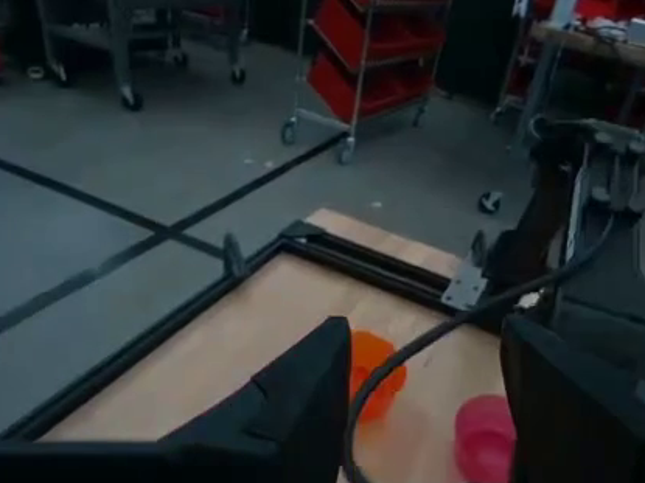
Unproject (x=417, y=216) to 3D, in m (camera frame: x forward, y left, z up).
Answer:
(2.725, -0.525, 0.136)

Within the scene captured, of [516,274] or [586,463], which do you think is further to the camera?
[516,274]

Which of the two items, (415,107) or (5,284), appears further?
(415,107)

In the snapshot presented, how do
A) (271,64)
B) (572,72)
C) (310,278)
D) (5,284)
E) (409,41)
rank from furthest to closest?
(271,64) > (572,72) > (409,41) > (5,284) > (310,278)

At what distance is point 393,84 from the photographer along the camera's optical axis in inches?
143.36

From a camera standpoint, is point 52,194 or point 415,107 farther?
point 415,107

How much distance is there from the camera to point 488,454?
524mm

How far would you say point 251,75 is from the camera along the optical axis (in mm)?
4714

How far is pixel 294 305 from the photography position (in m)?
0.769

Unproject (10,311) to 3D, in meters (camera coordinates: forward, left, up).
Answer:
(1.749, 1.002, -0.228)

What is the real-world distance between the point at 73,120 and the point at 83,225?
129.5cm

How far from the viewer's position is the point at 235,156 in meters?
3.124

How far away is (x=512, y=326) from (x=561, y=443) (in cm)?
2.6

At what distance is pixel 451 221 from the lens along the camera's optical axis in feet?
8.934

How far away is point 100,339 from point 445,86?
401.5 centimetres

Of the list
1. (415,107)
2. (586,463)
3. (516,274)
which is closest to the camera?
(586,463)

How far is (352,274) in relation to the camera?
33.33 inches

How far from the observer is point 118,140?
10.048ft

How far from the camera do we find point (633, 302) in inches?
10.60

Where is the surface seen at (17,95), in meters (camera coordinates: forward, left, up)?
(3.468, 1.921, 0.930)

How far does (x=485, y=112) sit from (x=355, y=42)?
2.202 metres

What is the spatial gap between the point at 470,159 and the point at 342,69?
44.78 inches

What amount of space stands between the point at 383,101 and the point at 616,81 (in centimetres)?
188.3
